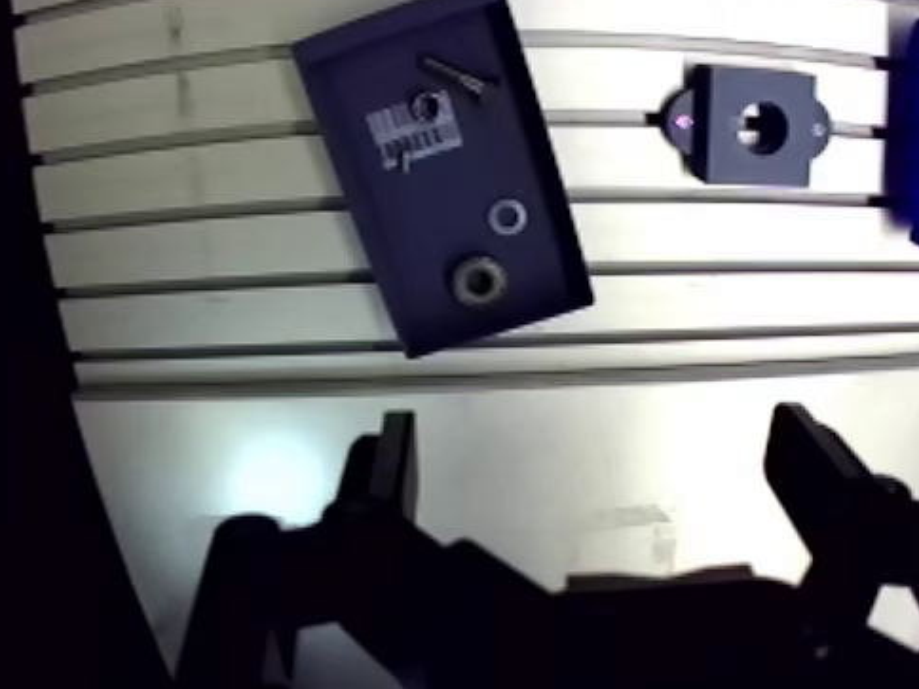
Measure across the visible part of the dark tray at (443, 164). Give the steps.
True size ≈ 12.7 cm
Opposite edges: (348, 203), (548, 137)
Size in pixels = sqrt((548 - 348)^2 + (203 - 137)^2) = 211 px
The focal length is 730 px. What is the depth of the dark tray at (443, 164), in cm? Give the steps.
Distance = focal length * true size / size in pixels = 730 * 12.7 / 211 = 43.9 cm
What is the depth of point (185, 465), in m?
0.515
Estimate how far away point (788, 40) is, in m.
0.414
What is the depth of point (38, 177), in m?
0.435
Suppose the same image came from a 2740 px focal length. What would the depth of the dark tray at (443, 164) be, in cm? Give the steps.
Distance = focal length * true size / size in pixels = 2740 * 12.7 / 211 = 164.9 cm
